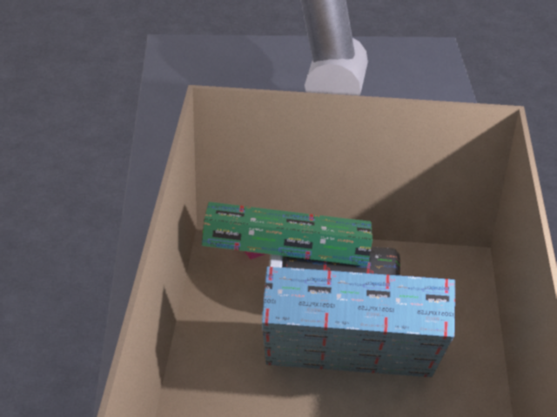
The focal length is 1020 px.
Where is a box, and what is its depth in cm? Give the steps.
Location: (357, 321)
Edge pixels: (262, 315), (454, 329)
Size in the image = sqrt((454 - 262)**2 + (329 - 315)**2) = 193 px
True size ~ 19.0 cm
Distance = focal length * true size / size in the image = 1020 * 19.0 / 193 = 100.4 cm
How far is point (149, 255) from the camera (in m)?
0.995
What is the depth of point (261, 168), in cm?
129.1
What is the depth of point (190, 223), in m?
1.288
